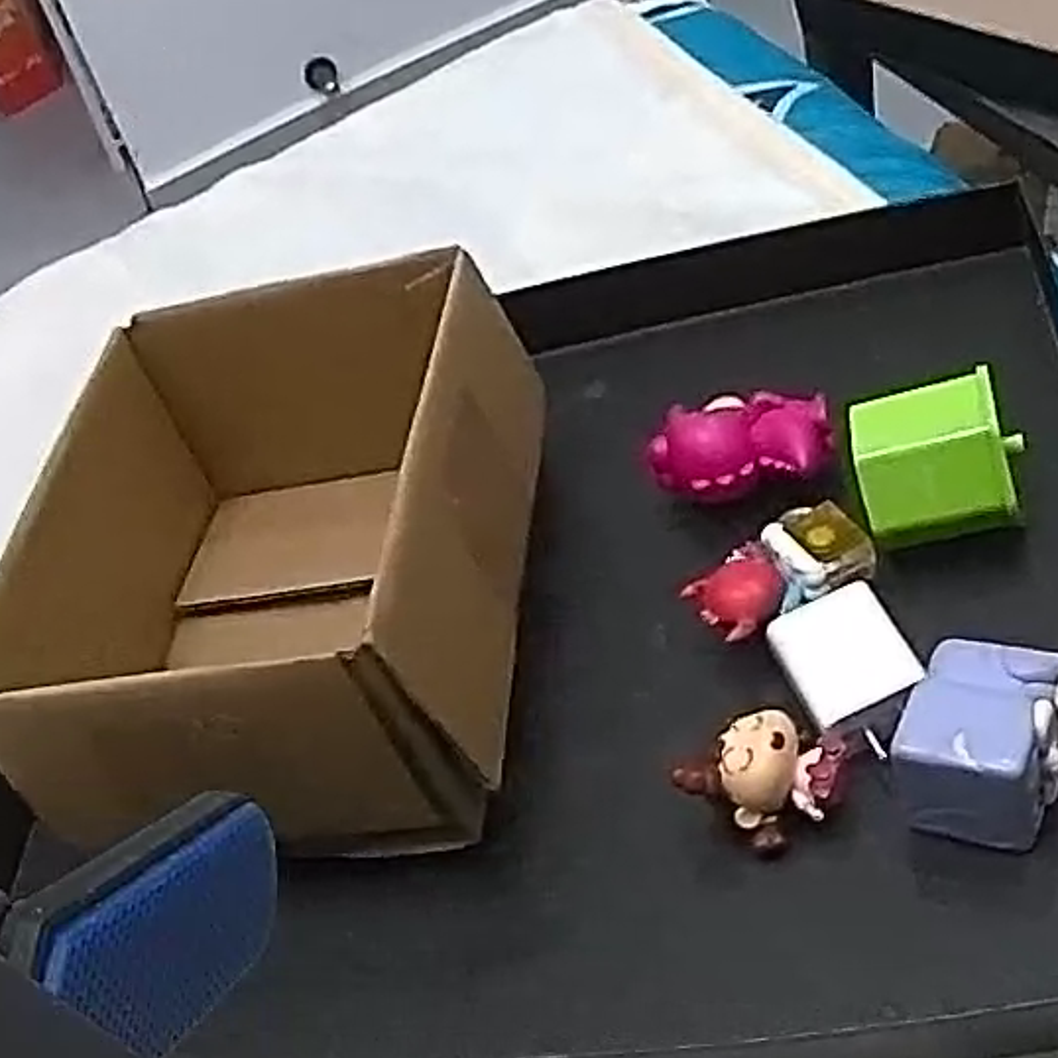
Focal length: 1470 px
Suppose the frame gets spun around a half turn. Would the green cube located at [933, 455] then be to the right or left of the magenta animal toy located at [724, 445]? left
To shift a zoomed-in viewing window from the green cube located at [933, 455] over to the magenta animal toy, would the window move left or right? left
